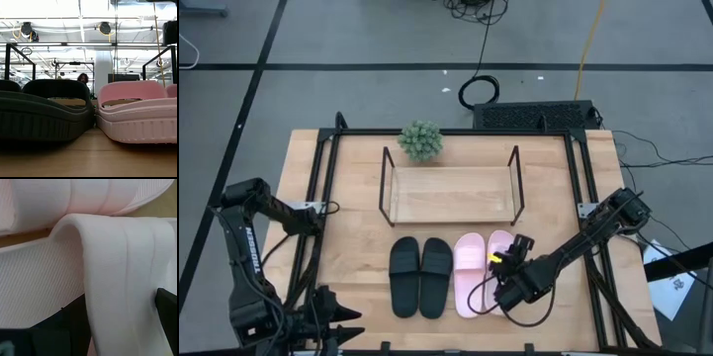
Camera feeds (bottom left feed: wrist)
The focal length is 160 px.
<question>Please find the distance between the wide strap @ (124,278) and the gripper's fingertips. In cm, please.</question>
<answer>2.6</answer>
